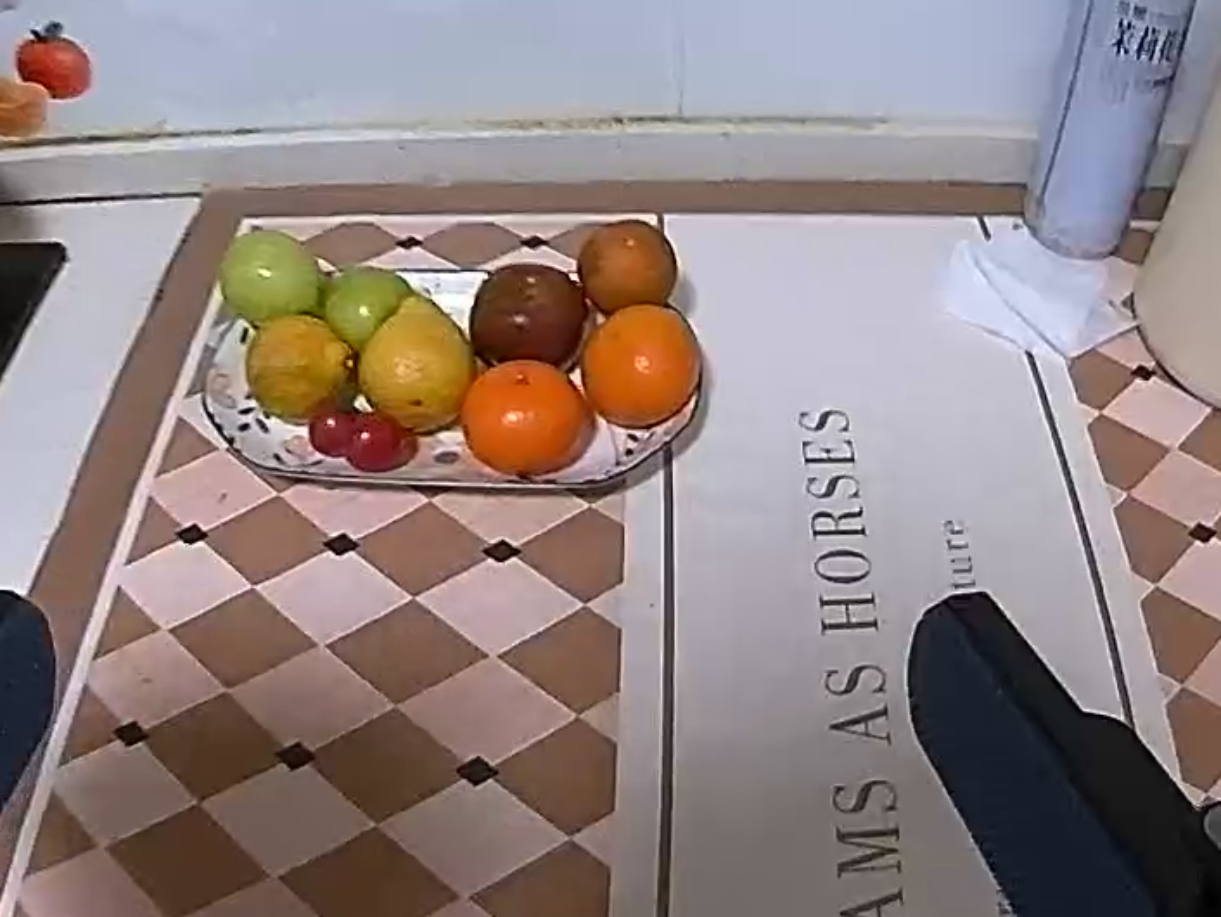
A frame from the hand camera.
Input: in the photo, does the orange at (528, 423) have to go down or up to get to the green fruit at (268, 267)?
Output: Up
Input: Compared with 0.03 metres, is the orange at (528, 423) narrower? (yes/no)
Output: No
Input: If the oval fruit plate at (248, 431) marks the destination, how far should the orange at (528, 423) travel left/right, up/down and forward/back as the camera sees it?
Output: Left by 0.151 metres, down by 0.012 metres, forward by 0.054 metres
